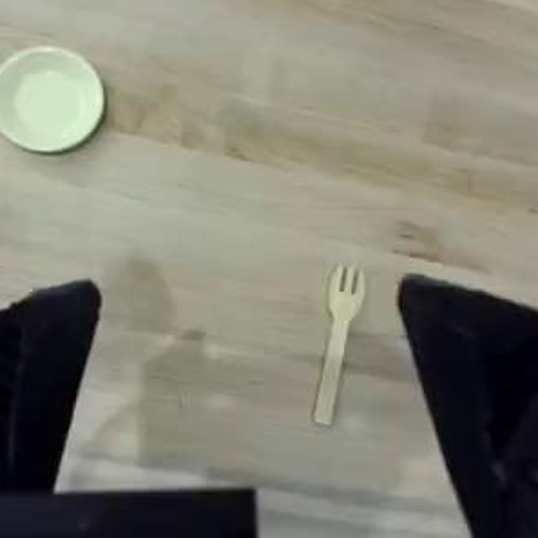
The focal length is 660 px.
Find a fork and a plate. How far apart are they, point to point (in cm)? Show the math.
Fork: at (346, 281), depth ≈ 47.8 cm
Plate: at (48, 98), depth ≈ 47.7 cm
Offset across the image ≈ 25.3 cm
Depth offset = 47.8 − 47.7 = 0.1 cm
Straight-line distance = √(offset across the image² + depth offset²) = √(25.3² + 0.1²) = 25.3 cm
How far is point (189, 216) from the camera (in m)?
0.476
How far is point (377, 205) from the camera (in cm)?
49.6
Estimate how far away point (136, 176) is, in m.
0.477
